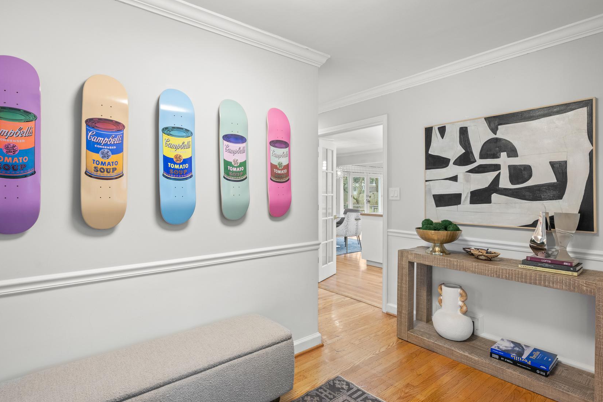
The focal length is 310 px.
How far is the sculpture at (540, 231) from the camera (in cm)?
208.5
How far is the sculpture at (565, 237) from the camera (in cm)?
197.8
